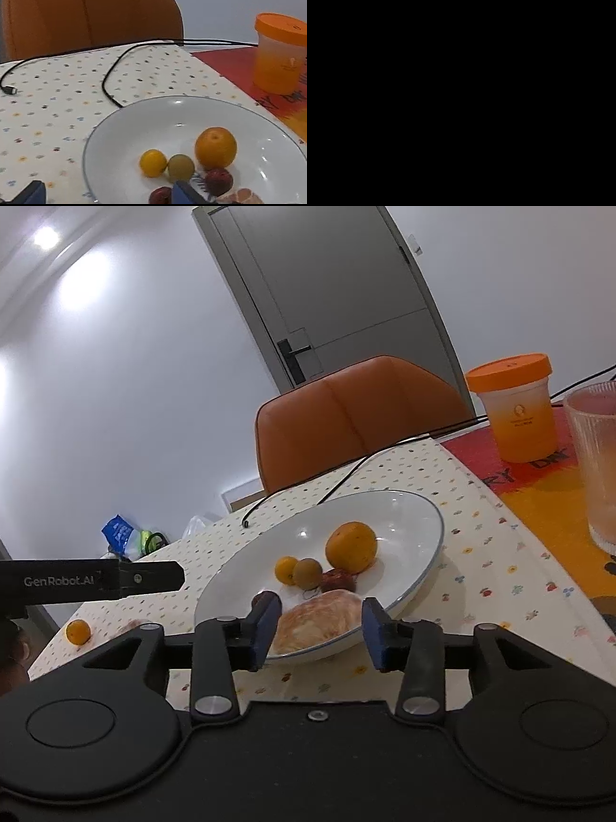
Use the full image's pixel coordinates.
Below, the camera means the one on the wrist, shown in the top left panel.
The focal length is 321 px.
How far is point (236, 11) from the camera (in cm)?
109.9
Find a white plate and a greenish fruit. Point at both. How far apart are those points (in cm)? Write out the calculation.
White plate: pixel (277, 151), depth ≈ 28.9 cm
Greenish fruit: pixel (181, 168), depth ≈ 27.6 cm
Offset in the image plane ≈ 10.6 cm
Depth offset = 28.9 − 27.6 = 1.3 cm
Distance = √(offset in the image plane² + depth offset²) = √(10.6² + 1.3²) = 10.7 cm
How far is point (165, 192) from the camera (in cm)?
24.7
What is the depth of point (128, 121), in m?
0.324
